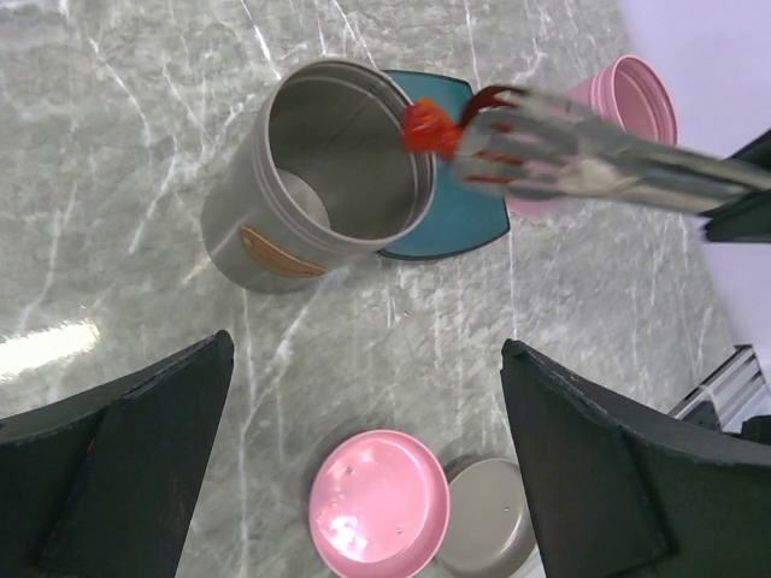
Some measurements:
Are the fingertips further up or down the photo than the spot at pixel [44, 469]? In the photo, the fingertips appear further up.
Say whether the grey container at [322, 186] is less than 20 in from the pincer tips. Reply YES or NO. YES
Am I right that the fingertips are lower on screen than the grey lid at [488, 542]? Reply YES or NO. NO.
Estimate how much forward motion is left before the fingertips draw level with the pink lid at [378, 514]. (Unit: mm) Approx. 20 mm.
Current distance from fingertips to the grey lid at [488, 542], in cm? 37 cm in a straight line.
